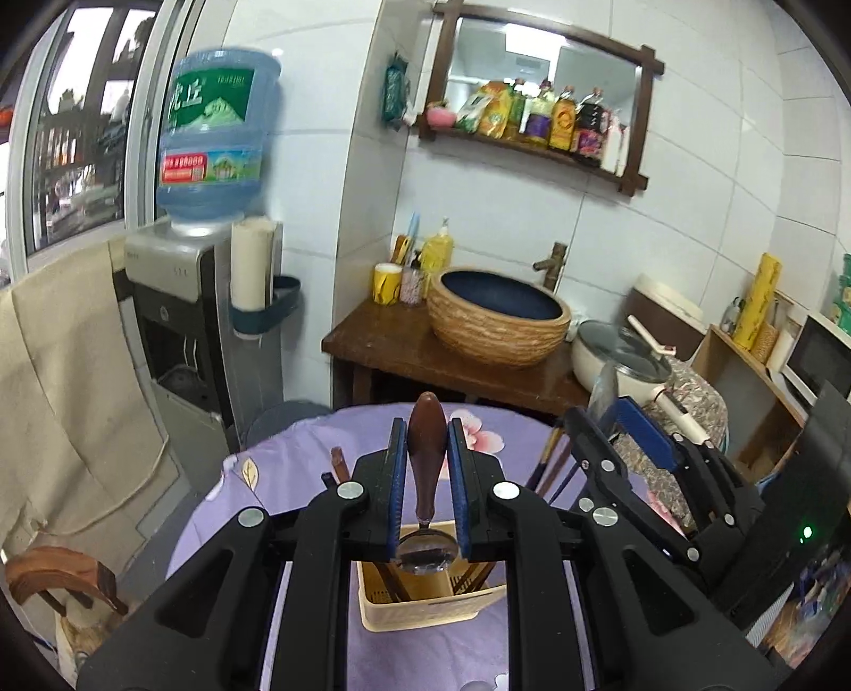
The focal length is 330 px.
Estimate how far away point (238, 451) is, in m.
0.74
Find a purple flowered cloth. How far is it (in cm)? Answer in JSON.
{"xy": [288, 468], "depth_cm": 41.6}
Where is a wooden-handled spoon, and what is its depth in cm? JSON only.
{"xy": [426, 452], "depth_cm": 11.4}
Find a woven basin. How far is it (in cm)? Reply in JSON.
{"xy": [498, 317], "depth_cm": 68.3}
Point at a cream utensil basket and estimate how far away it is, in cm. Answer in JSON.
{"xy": [426, 604], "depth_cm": 18.1}
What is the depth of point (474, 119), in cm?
77.2
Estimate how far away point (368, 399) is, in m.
0.84
